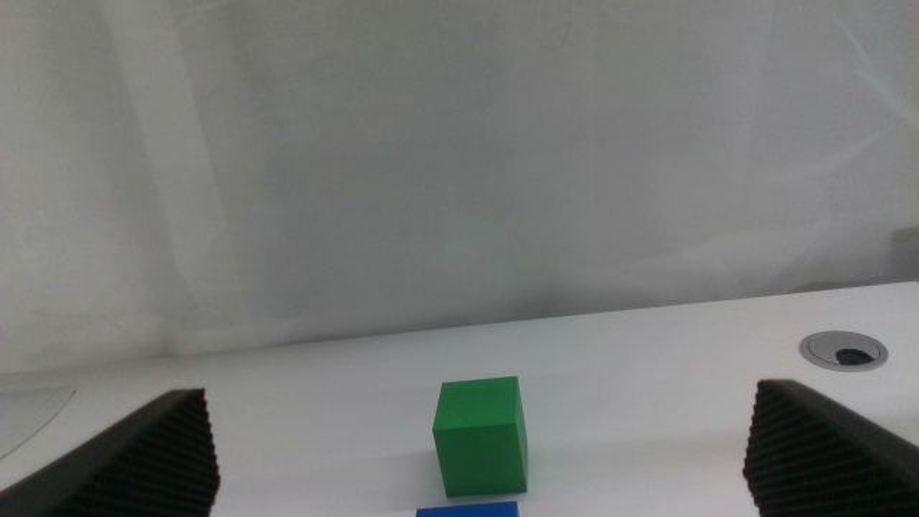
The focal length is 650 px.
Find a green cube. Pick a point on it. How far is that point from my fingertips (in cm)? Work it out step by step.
Where the fingertips would meet: pixel (489, 437), depth ~ 11.9 cm
Green cube: pixel (481, 434), depth ~ 37.3 cm
Ahead = object depth - fingertip depth = 37.3 - 11.9 = 25.4 cm
Right of the fingertips ~ 1.1 cm
Down from the fingertips ~ 6.7 cm
Distance = sqrt(ahead**2 + right**2 + down**2) = sqrt(25.4**2 + 1.1**2 + 6.7**2) = 26.3 cm
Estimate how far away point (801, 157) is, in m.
0.562
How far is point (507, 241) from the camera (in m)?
0.592
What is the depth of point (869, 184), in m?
0.571
